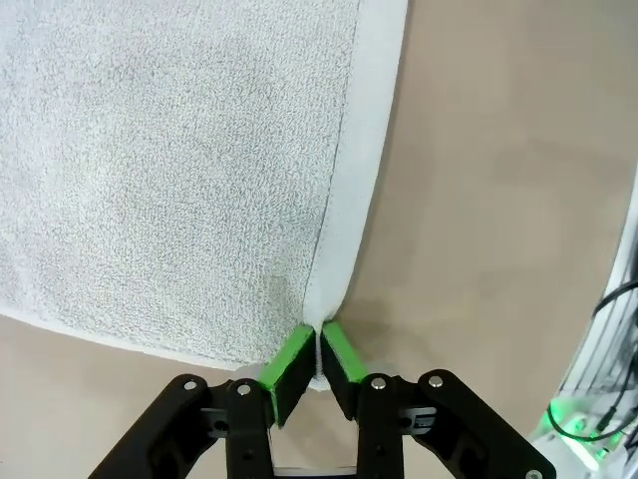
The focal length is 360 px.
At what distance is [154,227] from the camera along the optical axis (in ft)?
0.457

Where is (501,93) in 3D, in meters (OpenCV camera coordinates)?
(0.077, -0.064, 0.128)

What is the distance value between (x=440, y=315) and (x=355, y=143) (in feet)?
0.273

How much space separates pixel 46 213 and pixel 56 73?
0.213ft

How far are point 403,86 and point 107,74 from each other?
12.1cm

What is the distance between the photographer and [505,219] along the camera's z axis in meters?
0.142

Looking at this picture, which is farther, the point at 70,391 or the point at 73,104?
the point at 70,391

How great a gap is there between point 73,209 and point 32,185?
0.094 ft

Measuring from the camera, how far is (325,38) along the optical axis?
0.121 metres

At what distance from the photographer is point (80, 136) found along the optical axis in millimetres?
127

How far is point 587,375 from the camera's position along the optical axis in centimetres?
33.5

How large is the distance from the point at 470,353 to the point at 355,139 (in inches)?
4.46

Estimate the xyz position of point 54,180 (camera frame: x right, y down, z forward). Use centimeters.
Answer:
(-11.9, -3.0, 13.1)

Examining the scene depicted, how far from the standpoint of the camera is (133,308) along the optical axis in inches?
5.86

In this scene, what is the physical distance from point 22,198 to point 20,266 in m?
0.037

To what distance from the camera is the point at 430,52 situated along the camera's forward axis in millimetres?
123

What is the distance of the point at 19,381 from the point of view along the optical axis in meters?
0.162

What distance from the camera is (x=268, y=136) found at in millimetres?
131

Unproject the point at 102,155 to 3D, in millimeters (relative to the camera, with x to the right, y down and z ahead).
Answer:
(-90, -38, 130)

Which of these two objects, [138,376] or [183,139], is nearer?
[183,139]

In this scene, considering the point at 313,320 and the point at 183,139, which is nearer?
the point at 183,139
